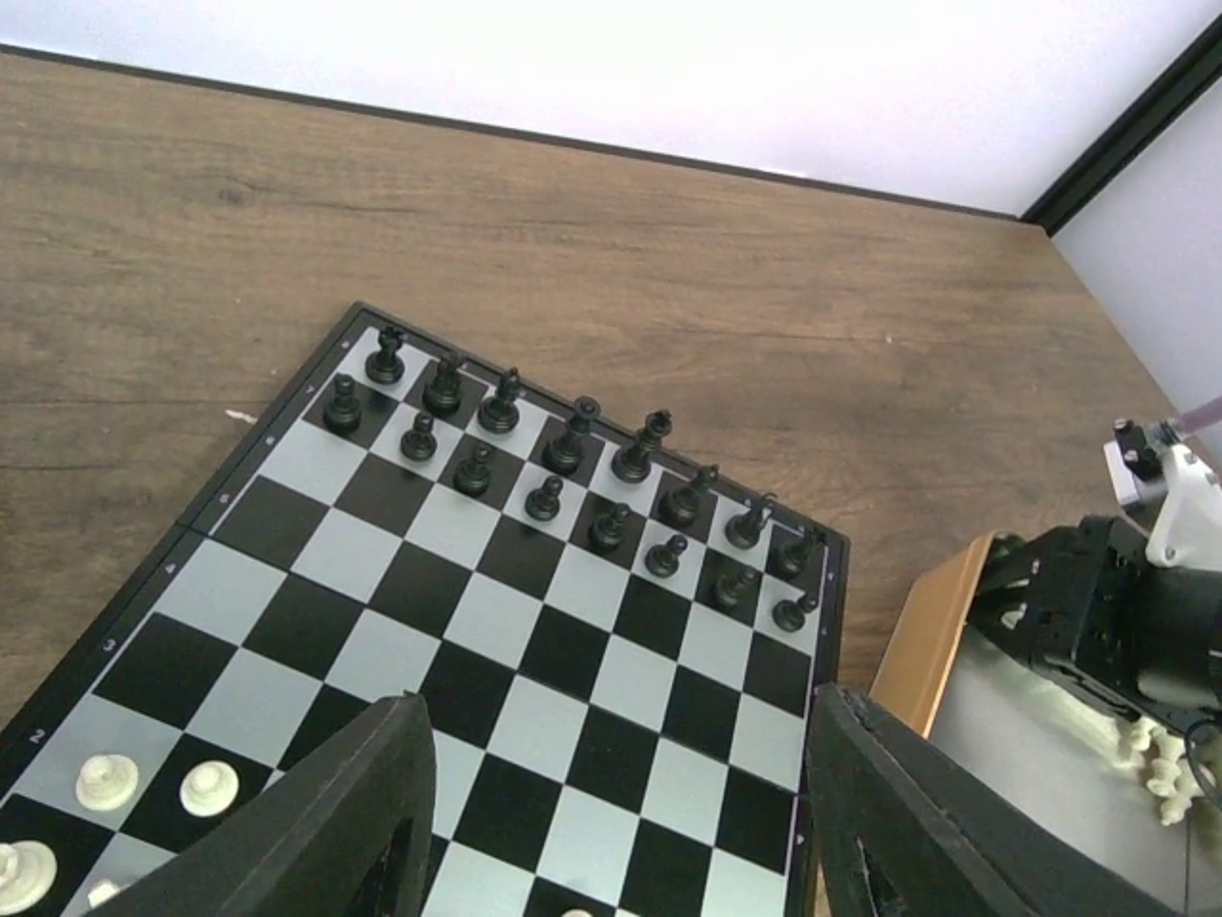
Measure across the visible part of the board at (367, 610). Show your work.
Real size ≈ 30.8 cm
Endpoints: (105, 610), (841, 610)
Size in the image = 841 − 105 = 736 px
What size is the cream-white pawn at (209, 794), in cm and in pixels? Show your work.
Real size ≈ 1.6 cm
Endpoints: (209, 763), (209, 816)
Size in the image = 816 − 763 = 53 px
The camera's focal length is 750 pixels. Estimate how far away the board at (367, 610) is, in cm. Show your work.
Distance from the camera = focal length × real size / size in the image = 750 × 30.8 / 736 = 31.4 cm
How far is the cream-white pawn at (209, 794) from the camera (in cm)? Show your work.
Distance from the camera = focal length × real size / size in the image = 750 × 1.6 / 53 = 22.6 cm
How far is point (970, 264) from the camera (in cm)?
65.3
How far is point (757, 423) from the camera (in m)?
0.444
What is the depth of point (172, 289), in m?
0.351
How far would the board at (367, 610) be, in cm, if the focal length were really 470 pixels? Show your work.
Distance from the camera = focal length × real size / size in the image = 470 × 30.8 / 736 = 19.7 cm
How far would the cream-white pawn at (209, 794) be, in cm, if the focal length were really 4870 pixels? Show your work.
Distance from the camera = focal length × real size / size in the image = 4870 × 1.6 / 53 = 147.0 cm
